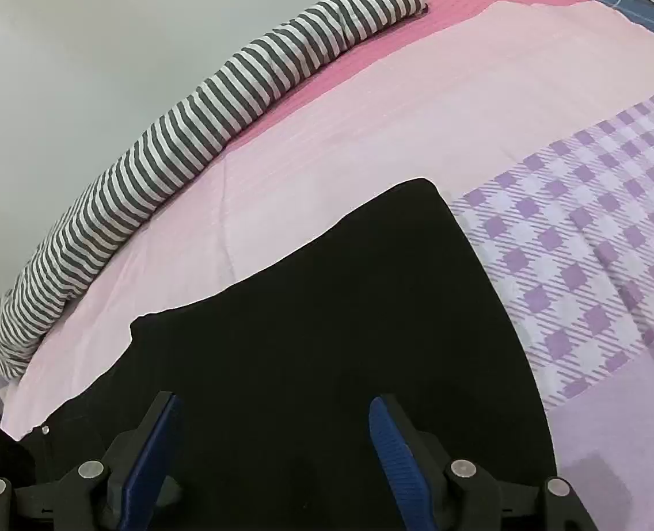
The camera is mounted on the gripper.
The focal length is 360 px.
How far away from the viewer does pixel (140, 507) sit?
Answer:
about 0.059 meters
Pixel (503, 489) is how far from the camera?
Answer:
about 0.068 meters
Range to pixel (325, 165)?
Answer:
about 0.304 meters
